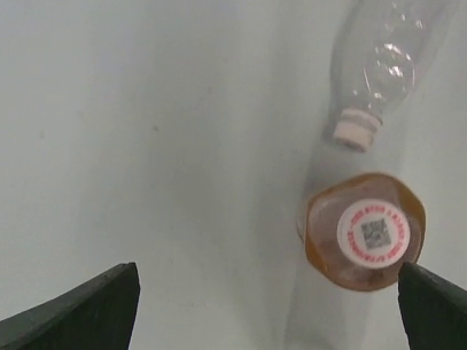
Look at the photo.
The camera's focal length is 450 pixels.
Camera directions only: what left/right, up/down and forward/back move takes the white cap at pixel (355, 130) to the bottle at pixel (388, 44)?
Answer: 0.024m right, 0.062m up, 0.007m back
I need to know whether the white cap at pixel (355, 130) is too wide for fingers that open to 0.04m. Is it?
Answer: No
